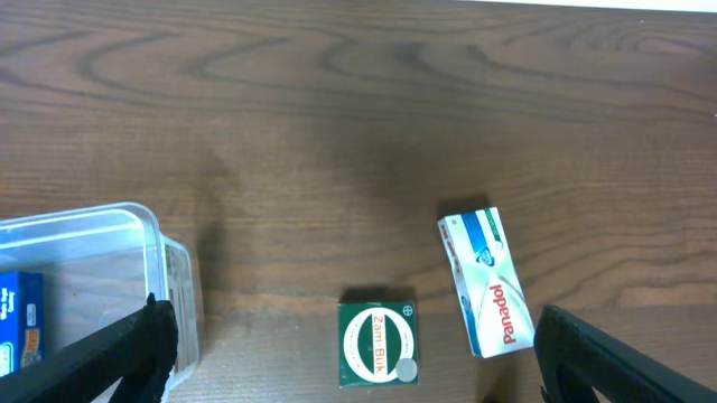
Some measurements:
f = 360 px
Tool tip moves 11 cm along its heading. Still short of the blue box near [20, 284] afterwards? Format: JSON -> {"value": true}
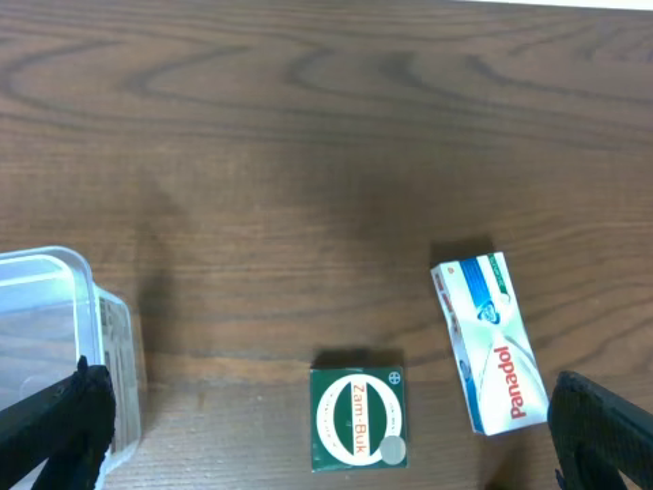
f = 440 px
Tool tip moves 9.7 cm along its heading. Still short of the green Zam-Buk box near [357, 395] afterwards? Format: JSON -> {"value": true}
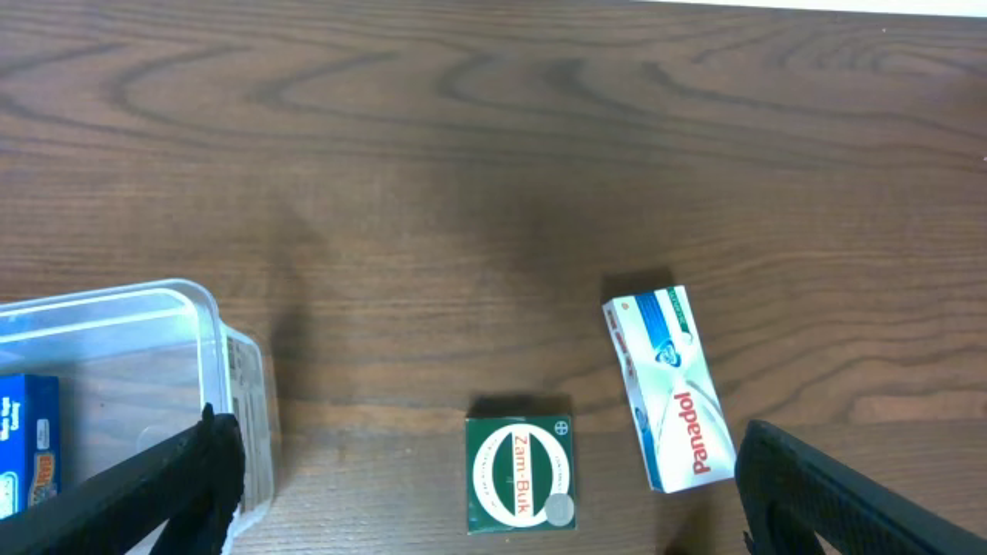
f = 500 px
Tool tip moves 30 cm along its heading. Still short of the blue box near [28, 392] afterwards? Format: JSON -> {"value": false}
